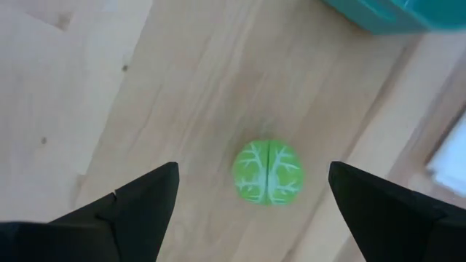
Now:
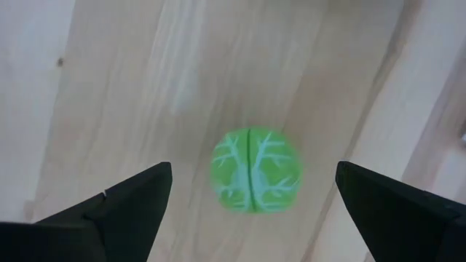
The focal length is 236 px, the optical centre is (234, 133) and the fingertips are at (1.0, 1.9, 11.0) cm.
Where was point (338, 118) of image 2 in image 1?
[336, 136]
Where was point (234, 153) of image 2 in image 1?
[257, 159]
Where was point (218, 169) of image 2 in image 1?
[243, 169]
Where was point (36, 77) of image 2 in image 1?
[103, 77]
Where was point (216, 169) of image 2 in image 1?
[242, 168]
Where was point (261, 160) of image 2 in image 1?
[277, 166]
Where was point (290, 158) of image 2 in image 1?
[297, 167]
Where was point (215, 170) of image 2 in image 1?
[240, 169]
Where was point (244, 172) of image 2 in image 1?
[263, 174]
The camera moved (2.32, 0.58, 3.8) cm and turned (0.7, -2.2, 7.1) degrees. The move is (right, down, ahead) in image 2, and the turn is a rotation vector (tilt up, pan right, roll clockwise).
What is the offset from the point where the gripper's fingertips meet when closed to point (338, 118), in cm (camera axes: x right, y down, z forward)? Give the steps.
Same point in image 1: (336, 136)
Lens distortion: small, but the point shifts too little to triangulate reliably
Depth: about 15.4 cm
Right of the camera = (x - centre x) * depth / focal length = (338 - 234) * 15.4 / 236 = 6.8 cm
Down from the camera = (y - centre y) * depth / focal length = (118 - 133) * 15.4 / 236 = -1.0 cm
From the fingertips = (right, down, depth) - fingertips = (6.8, -1.0, 15.4) - (1.0, 1.9, 11.0) = (5.8, -2.9, 4.4) cm
Between the fingers? no
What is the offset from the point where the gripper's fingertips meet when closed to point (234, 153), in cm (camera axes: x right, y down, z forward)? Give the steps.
Same point in image 1: (257, 159)
Lens distortion: small
Without the rotation = (257, 159) rotated by (-0.7, 2.2, -7.1) degrees = (269, 158)
Shift in x = 269 - 234 = 35 px
Pixels from centre = 269 - 234 = 35 px
Depth = (focal length * move right - pixels from centre * move ahead) / shift = (236 * 2.32 - 35 * 3.8) / 35 = (547.52 - 133) / 35 = 414.52 / 35 = 11.8 cm
Right of the camera = (x - centre x) * depth / focal length = (234 - 234) * 11.8 / 236 = 0.0 cm
Down from the camera = (y - centre y) * depth / focal length = (153 - 133) * 11.8 / 236 = 1.0 cm
From the fingertips = (right, down, depth) - fingertips = (0.0, 1.0, 11.8) - (1.0, 1.9, 11.0) = (-1.0, -0.9, 0.8) cm
Between the fingers? maybe
